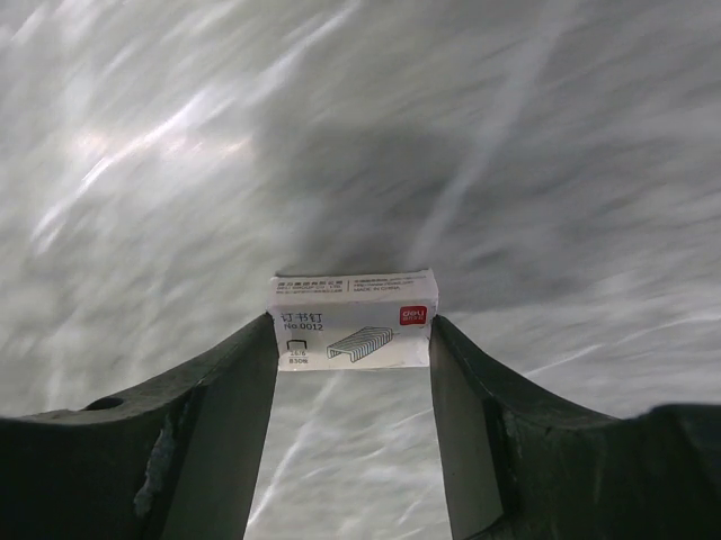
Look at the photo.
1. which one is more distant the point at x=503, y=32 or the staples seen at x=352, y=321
the staples seen at x=352, y=321
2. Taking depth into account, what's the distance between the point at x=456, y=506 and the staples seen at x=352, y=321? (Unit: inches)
2.4 in
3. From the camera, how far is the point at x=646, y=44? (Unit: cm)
11.0 cm
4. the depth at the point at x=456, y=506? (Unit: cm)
9.7 cm
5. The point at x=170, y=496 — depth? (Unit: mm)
67 mm
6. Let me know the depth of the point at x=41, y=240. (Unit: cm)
14.1 cm
